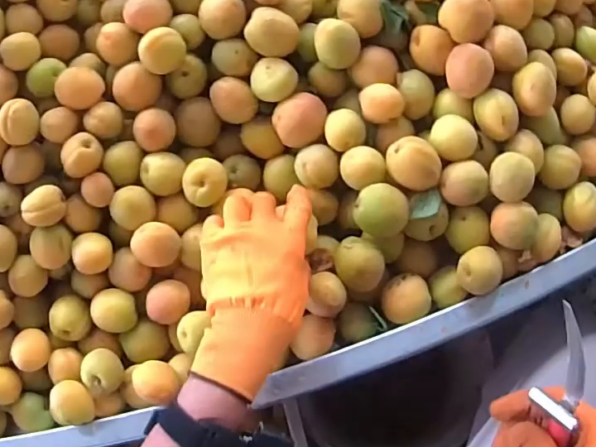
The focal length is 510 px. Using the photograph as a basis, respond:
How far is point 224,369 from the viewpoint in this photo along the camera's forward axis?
1.106ft

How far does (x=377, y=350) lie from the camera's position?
430mm

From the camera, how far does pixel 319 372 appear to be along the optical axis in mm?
431

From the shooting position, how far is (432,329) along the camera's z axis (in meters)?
0.428

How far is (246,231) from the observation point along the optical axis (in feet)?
1.260

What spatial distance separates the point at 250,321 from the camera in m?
0.350

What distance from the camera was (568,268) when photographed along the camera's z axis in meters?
0.428
